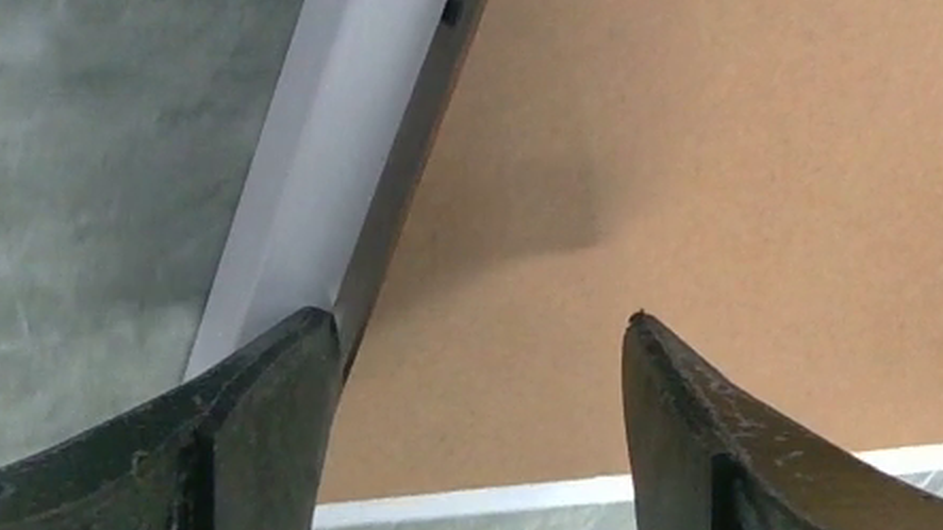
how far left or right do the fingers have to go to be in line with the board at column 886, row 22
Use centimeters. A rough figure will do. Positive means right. 9
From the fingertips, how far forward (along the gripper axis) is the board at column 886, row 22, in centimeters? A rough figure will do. 8
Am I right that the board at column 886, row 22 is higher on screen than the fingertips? yes
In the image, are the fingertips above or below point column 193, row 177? below
